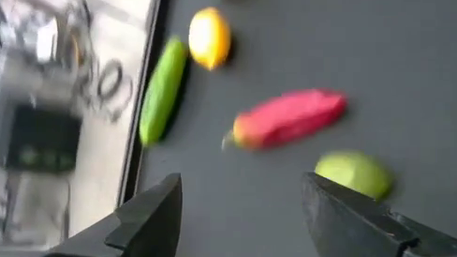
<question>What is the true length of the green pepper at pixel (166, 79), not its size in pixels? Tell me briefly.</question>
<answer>Physically, the green pepper at pixel (166, 79) is about 167mm in length.</answer>
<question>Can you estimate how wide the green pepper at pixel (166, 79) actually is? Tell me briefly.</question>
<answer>The width across the green pepper at pixel (166, 79) works out to 44mm.</answer>
